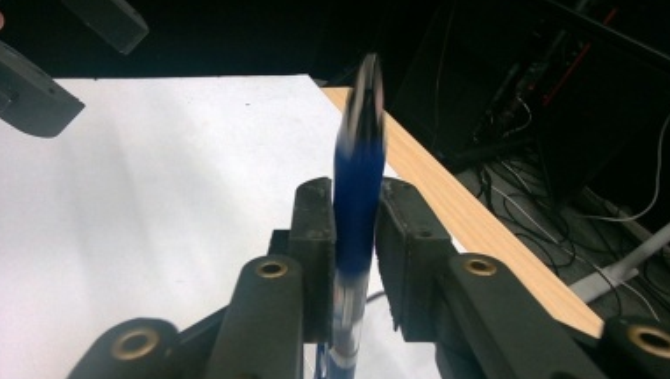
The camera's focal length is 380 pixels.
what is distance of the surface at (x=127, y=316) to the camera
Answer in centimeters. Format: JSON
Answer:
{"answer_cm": 21.2}
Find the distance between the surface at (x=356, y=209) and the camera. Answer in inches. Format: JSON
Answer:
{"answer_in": 3.8}
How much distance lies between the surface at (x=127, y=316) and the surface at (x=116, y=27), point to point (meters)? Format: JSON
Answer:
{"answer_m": 0.168}
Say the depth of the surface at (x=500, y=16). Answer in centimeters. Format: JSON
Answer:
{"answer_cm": 119.6}
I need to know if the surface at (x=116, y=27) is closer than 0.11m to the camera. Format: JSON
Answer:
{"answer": false}
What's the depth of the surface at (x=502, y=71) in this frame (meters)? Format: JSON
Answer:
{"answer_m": 1.271}
